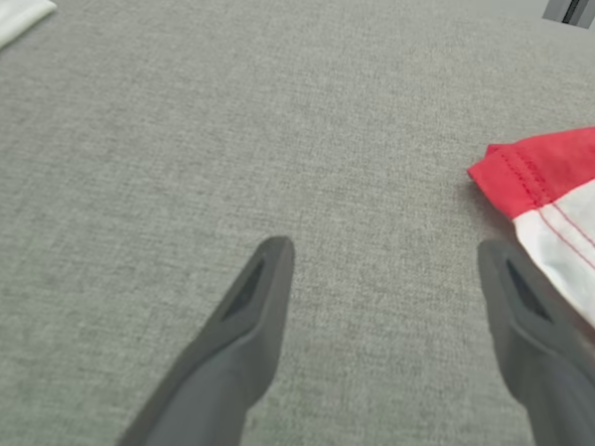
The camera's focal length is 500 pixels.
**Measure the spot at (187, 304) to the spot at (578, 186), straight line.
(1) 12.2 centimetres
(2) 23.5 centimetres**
(1) 12.2 centimetres

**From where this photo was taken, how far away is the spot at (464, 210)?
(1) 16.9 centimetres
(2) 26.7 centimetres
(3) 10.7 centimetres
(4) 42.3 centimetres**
(1) 16.9 centimetres

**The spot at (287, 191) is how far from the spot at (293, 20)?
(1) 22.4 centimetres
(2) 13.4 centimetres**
(2) 13.4 centimetres

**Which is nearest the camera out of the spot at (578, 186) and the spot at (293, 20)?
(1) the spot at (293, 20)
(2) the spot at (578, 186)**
(2) the spot at (578, 186)

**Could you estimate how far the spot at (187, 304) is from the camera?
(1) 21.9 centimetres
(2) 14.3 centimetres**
(2) 14.3 centimetres

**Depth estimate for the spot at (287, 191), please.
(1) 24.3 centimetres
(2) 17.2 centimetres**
(2) 17.2 centimetres

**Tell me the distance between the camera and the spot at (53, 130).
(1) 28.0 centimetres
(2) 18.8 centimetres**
(2) 18.8 centimetres

